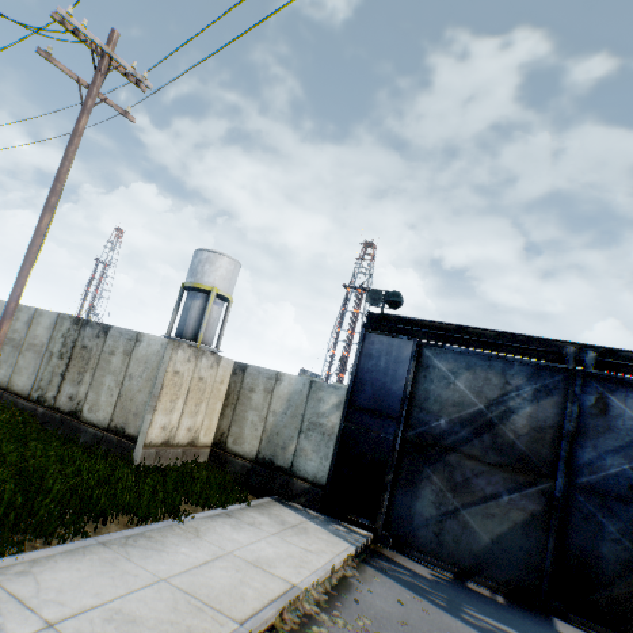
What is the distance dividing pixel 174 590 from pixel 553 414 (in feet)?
31.9

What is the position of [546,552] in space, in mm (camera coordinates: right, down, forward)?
(5294, 5514, 10827)

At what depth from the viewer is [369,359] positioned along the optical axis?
523 inches

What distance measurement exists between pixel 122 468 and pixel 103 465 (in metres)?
0.53

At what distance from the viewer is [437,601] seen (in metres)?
9.15

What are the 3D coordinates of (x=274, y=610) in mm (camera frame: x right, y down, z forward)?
(-640, 4234, 6284)

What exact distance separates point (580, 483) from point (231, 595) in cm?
878

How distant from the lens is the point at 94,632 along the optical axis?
456cm

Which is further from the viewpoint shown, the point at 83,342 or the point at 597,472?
the point at 83,342

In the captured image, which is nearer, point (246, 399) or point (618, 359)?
point (618, 359)

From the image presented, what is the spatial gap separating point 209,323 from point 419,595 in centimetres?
2795

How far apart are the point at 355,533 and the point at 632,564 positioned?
597 cm

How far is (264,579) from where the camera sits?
23.6ft

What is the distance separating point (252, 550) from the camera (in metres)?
8.23

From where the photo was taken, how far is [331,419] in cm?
1319

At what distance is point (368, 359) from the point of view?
1330 cm

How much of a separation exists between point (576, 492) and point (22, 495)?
38.9ft

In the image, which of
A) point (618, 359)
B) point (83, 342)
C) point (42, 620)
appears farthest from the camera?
point (83, 342)

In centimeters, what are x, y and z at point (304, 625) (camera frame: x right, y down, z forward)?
(-22, 459, 653)

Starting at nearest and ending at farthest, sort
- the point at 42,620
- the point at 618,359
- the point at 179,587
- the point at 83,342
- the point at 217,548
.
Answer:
the point at 42,620 < the point at 179,587 < the point at 217,548 < the point at 618,359 < the point at 83,342

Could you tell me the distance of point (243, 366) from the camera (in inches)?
577

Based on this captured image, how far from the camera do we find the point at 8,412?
1141 centimetres

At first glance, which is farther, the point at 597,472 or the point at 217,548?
the point at 597,472
